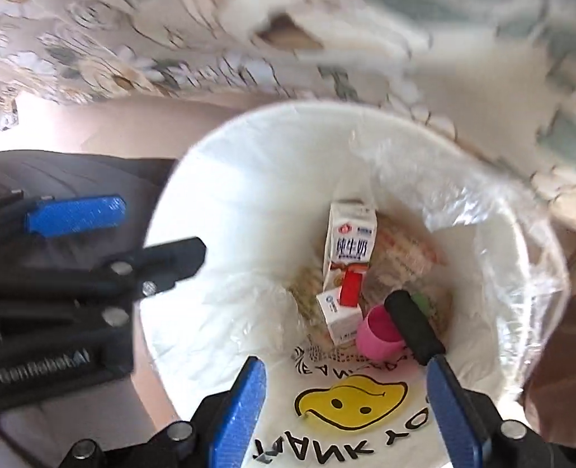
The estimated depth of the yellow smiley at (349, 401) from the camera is 275mm.
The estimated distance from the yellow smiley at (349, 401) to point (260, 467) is 113mm.
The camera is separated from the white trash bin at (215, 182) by 253mm.
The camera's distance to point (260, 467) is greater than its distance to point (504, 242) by 49mm.
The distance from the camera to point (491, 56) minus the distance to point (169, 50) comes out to -121mm.
